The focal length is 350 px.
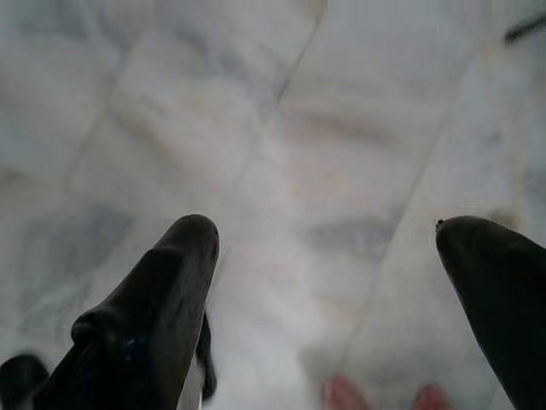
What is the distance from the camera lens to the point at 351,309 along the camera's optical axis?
691 mm

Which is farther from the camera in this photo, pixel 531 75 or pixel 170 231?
pixel 531 75

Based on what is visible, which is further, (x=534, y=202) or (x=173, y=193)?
(x=534, y=202)

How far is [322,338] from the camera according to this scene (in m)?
0.68

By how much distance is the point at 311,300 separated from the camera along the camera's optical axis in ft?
2.24

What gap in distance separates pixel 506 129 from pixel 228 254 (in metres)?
0.73

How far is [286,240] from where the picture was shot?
681 millimetres

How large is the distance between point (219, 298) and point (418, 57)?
2.330 ft

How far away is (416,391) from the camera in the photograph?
699 mm

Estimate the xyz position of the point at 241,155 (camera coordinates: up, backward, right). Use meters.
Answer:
(0.092, -0.678, -0.062)

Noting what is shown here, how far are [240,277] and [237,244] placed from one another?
2.44 inches

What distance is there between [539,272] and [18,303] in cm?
76.7

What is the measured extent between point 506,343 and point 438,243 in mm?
31

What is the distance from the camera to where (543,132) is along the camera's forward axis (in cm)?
84.6

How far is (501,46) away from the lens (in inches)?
33.69

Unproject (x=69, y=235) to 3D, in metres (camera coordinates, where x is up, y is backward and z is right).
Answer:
(-0.061, -0.634, -0.377)

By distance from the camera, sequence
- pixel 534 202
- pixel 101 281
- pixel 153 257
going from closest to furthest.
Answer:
pixel 153 257, pixel 101 281, pixel 534 202

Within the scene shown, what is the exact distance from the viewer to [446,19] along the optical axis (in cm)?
84.4

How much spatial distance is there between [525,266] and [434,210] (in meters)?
0.73

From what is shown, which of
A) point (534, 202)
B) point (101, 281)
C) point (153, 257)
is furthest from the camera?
point (534, 202)

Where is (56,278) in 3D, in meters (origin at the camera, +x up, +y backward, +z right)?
(-0.140, -0.626, -0.396)

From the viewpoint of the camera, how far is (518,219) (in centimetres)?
79.8

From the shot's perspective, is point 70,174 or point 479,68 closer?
point 70,174
